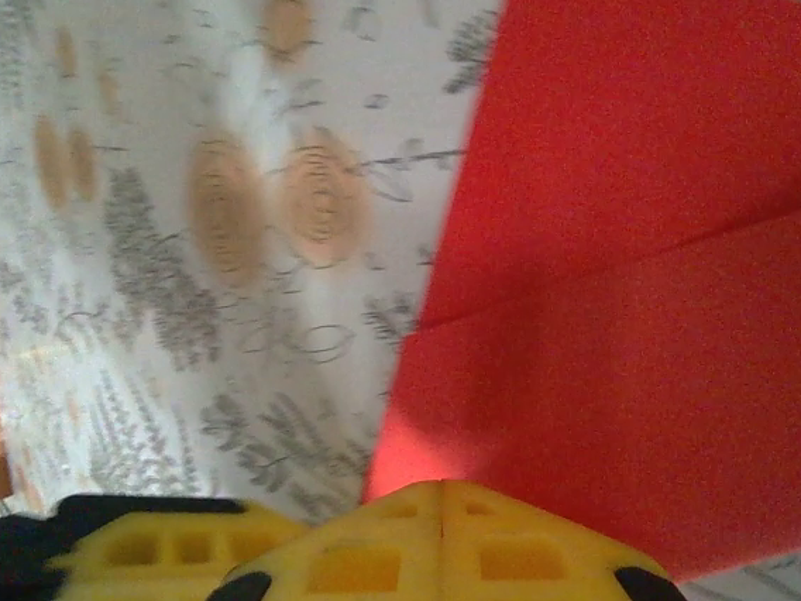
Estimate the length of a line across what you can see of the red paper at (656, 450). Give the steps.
Physical size ≈ 4.3 cm
Edge pixels: (603, 272), (693, 574)
Size in pixels = √((693 − 603)² + (574 − 272)²) = 315 px
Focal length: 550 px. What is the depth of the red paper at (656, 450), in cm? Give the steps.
Distance = focal length × physical size / size in pixels = 550 × 4.3 / 315 = 7.5 cm
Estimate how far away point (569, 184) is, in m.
0.077
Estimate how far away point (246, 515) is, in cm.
12.9
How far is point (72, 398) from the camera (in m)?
0.285
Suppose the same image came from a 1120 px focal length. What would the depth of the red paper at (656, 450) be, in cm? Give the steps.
Distance = focal length × physical size / size in pixels = 1120 × 4.3 / 315 = 15.3 cm
